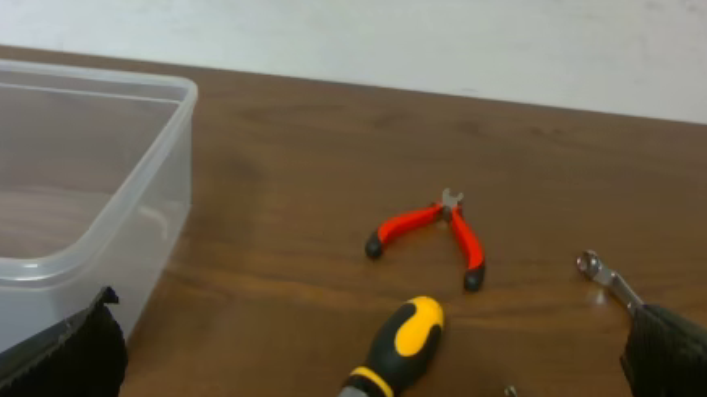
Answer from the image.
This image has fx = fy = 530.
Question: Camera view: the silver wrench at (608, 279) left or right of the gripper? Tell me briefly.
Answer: My answer: right.

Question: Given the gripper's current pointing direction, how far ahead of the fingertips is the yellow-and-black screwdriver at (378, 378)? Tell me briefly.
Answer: Something like 11.9 cm.

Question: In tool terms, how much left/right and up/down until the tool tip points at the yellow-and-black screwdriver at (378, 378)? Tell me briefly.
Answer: 0.4 cm right and 13.6 cm down, roughly.

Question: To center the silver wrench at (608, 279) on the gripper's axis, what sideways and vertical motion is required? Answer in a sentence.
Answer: The gripper should go 16.5 cm right and 15.9 cm down.

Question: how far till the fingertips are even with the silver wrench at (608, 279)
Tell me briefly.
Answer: Something like 22.7 cm.

